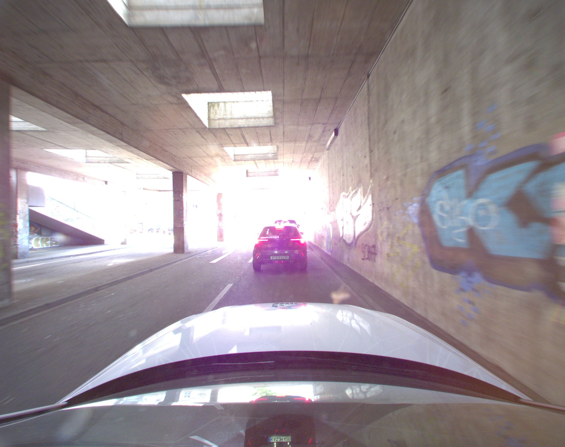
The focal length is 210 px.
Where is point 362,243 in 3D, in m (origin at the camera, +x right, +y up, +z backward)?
(2.00, -0.54, -5.54)

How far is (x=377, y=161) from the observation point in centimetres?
458

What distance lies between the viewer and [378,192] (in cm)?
461

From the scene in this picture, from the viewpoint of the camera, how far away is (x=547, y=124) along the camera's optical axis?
1.64 m

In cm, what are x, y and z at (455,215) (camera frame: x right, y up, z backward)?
(204, 8, -255)

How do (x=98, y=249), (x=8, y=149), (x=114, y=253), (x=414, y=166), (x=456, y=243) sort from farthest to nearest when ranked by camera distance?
(x=98, y=249) → (x=114, y=253) → (x=8, y=149) → (x=414, y=166) → (x=456, y=243)

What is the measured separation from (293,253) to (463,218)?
4.57 metres

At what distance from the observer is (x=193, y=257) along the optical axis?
9836 millimetres

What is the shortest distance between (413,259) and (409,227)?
520 millimetres

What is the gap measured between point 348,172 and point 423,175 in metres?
3.75

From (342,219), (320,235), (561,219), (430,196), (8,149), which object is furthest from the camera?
(320,235)

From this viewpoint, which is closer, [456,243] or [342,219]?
[456,243]

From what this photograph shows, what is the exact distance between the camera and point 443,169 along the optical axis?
2708 millimetres

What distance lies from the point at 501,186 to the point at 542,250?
0.64m

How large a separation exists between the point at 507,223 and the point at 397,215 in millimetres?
1885

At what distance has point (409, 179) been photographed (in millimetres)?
3462

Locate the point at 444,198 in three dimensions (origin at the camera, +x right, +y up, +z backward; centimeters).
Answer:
(204, 31, -273)

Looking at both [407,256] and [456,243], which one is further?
[407,256]

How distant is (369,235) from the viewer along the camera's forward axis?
5.12 meters

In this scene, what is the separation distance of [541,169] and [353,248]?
15.6 feet

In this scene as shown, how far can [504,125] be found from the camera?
1.97m

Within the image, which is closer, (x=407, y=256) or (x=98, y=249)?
(x=407, y=256)

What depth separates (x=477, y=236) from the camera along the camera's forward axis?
227 centimetres
